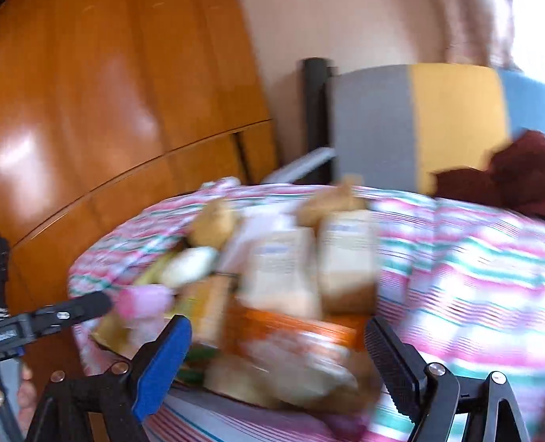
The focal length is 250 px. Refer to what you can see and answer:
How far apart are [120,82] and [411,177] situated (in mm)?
1197

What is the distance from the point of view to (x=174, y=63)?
0.886m

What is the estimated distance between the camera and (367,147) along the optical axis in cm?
92.4

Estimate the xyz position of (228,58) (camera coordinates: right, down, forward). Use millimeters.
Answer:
(-242, -910, 1119)

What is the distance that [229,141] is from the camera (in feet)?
3.966

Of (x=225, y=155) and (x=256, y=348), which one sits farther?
(x=225, y=155)

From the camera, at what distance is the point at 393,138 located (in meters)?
0.839

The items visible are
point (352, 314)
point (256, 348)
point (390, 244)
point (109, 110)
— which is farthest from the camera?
point (109, 110)

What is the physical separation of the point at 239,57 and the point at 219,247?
1.316 m

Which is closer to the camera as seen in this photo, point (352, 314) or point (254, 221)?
point (352, 314)

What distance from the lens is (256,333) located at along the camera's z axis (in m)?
0.142

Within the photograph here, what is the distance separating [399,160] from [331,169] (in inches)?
12.31

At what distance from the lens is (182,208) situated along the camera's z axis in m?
0.670

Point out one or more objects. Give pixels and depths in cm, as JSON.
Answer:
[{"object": "pink roller", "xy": [143, 302], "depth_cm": 21.7}, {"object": "orange packet", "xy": [290, 328], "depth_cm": 13.5}]

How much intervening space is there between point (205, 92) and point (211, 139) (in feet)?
0.810

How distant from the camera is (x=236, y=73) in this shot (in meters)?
1.187

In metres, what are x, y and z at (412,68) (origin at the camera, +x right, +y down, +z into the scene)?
(0.538, -0.625, 0.710)

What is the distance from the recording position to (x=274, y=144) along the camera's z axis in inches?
58.28
